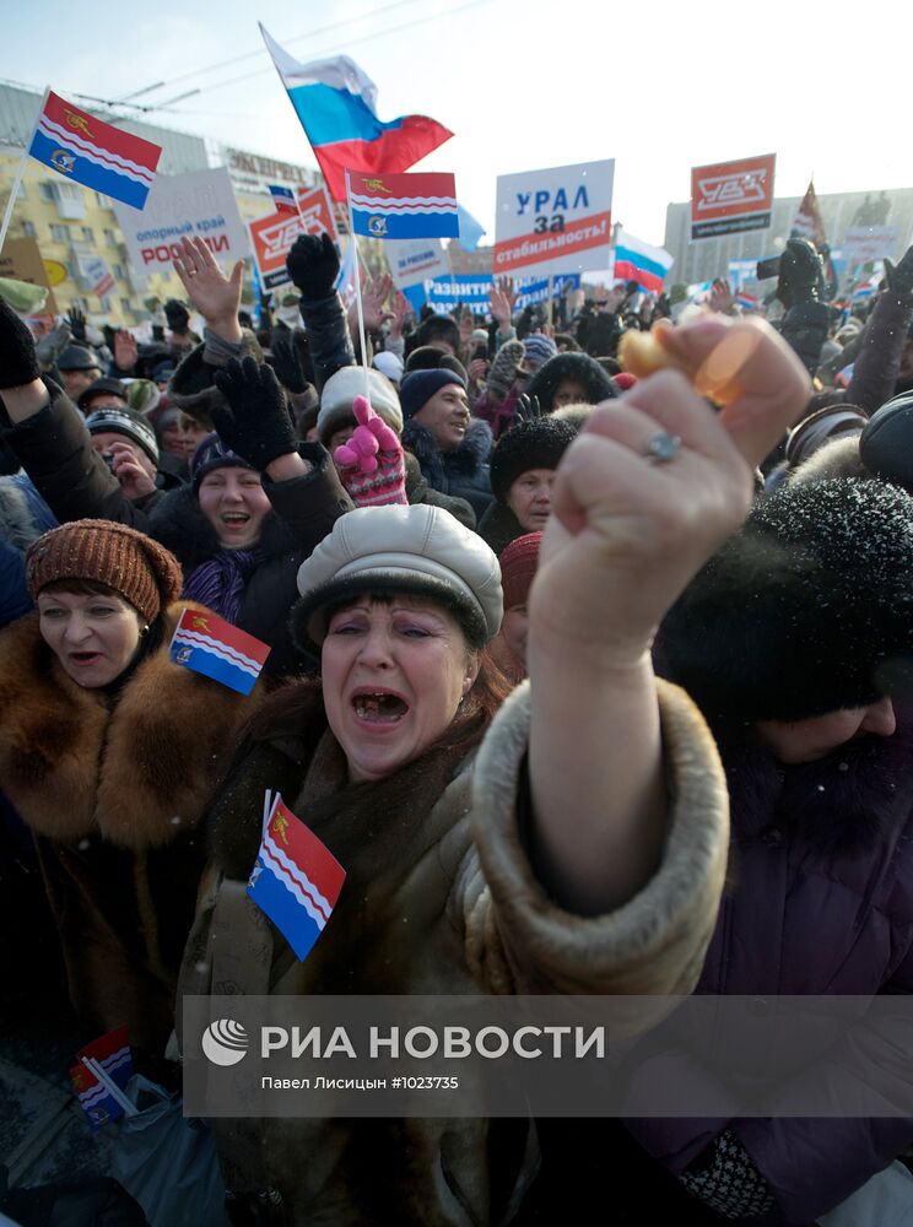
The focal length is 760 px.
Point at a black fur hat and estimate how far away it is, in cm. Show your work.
Position in the image: (573, 372)
Opposite edges: (529, 382), (610, 378)
Apparent span = √((610 − 529)² + (382 − 378)²) = 81 px
Physical span ≈ 23.5 cm
Distance from the camera = focal length × physical span ÷ apparent span = 760 × 23.5 ÷ 81 = 220.5 cm
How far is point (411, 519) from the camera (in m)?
0.90
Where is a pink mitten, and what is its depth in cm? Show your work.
Position in the image: (372, 460)
Opposite edges: (361, 396), (379, 506)
Apparent span = √((379 − 361)² + (506 − 396)²) = 111 px
Physical span ≈ 19.4 cm
Distance from the camera = focal length × physical span ÷ apparent span = 760 × 19.4 ÷ 111 = 132.8 cm
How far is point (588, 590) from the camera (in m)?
0.49
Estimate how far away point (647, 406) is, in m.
0.47
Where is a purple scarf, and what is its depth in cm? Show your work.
Position in the image: (222, 580)
Opposite edges: (200, 604), (254, 550)
Apparent span = √((254 − 200)² + (604 − 550)²) = 76 px
Physical span ≈ 14.2 cm
Distance from the camera = focal length × physical span ÷ apparent span = 760 × 14.2 ÷ 76 = 142.0 cm
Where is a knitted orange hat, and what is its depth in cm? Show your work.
Position in the image: (107, 563)
Opposite edges: (30, 546), (182, 579)
Apparent span = √((182 − 30)² + (579 − 546)²) = 156 px
Physical span ≈ 23.5 cm
Distance from the camera = focal length × physical span ÷ apparent span = 760 × 23.5 ÷ 156 = 114.5 cm
